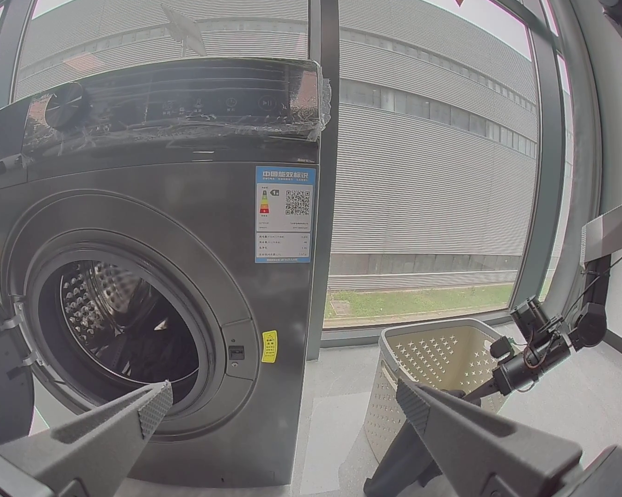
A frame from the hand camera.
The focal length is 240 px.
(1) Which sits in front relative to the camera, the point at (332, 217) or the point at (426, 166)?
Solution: Of the point at (426, 166) and the point at (332, 217), the one nearer the lens is the point at (332, 217).
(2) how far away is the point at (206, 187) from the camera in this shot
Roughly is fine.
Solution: The photo places the point at (206, 187) at a depth of 239 mm.
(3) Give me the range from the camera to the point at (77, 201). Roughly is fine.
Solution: From where the picture was taken, the point at (77, 201) is about 209 mm away.
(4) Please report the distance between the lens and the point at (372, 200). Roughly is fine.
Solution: Looking through the camera, the point at (372, 200) is about 941 mm away.
